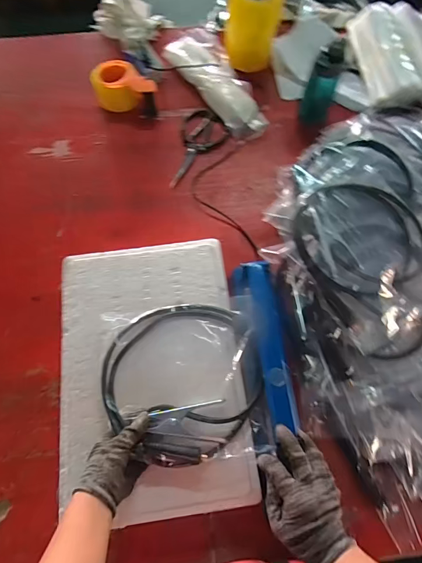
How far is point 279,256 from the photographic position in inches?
25.47

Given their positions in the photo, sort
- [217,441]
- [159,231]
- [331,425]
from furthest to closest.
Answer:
[159,231]
[331,425]
[217,441]

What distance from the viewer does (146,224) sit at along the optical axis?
0.740 metres

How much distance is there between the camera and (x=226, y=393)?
546 mm

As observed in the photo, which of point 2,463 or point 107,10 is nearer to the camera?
point 2,463

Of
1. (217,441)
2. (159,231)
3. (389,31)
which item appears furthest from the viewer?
(389,31)

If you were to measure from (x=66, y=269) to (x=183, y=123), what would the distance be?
447 mm

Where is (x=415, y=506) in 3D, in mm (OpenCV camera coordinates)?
(306, 336, 533)

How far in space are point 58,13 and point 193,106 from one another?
1.777 meters

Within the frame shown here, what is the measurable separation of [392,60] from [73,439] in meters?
1.045

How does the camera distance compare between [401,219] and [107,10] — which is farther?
[107,10]

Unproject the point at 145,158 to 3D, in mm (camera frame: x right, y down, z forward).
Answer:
(-146, -273, 794)

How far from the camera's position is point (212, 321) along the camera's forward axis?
0.588 metres

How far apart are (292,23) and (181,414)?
0.971 metres

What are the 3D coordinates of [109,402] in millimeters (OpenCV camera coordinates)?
(-146, 175, 515)

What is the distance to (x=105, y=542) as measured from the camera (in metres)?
0.384

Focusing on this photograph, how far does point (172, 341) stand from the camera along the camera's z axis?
1.871 feet

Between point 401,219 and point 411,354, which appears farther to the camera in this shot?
point 401,219

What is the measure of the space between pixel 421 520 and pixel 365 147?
64.0 centimetres

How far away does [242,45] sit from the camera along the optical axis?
83.6cm

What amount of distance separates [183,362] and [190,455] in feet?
0.436

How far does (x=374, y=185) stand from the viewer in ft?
2.203

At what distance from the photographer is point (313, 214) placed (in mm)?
631
